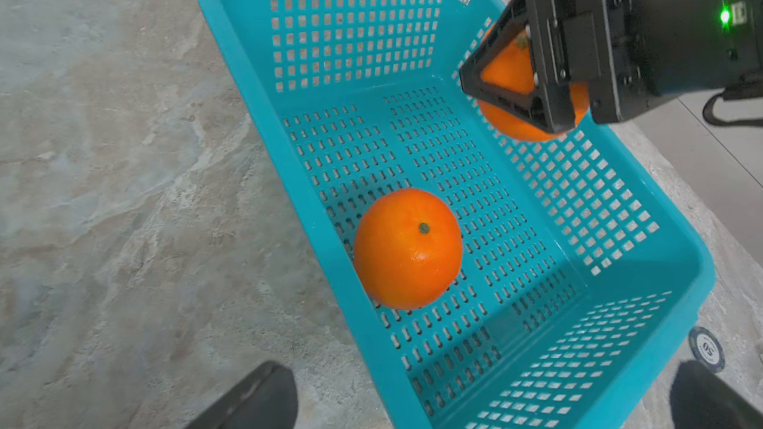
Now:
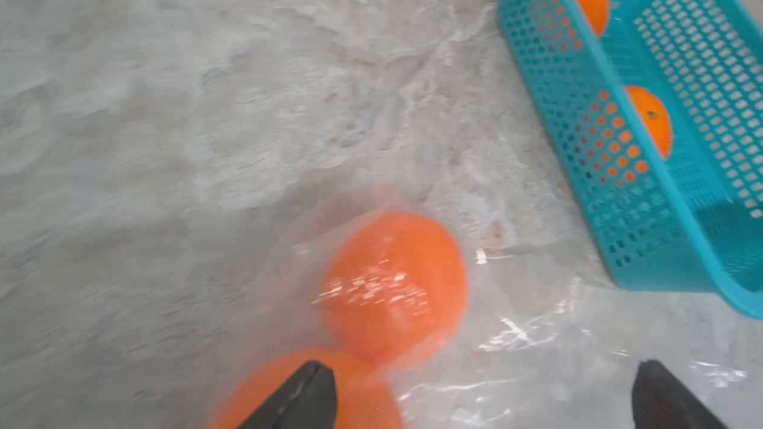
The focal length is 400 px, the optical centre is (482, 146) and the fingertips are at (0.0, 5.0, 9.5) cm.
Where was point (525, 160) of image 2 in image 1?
[298, 308]
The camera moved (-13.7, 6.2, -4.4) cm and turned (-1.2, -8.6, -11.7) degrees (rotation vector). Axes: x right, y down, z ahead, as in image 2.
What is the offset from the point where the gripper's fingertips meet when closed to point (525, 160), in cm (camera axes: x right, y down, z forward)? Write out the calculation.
In image 1: (298, 308)
Lens distortion: small
With the camera's turn undone = (298, 308) rotated by (1.2, 8.6, 11.7) degrees = (342, 257)
Disparity in x = 342 - 525 = -183 px
Pixels from centre = 342 - 482 = -140 px
Depth = (focal length * move right - pixels from centre * move ahead) / disparity = (400 * (-13.7) - (-140) * (-4.4)) / (-183) = (-5480 - 616) / (-183) = -6096 / (-183) = 33.3 cm
Right of the camera = (x - centre x) * depth / focal length = (525 - 482) * 33.3 / 400 = 3.6 cm
Down from the camera = (y - centre y) * depth / focal length = (160 - 146) * 33.3 / 400 = 1.2 cm
From the fingertips = (right, down, depth) - fingertips = (3.6, 1.2, 33.3) - (0.0, 5.0, 9.5) = (3.6, -3.8, 23.8) cm
Between the fingers? no
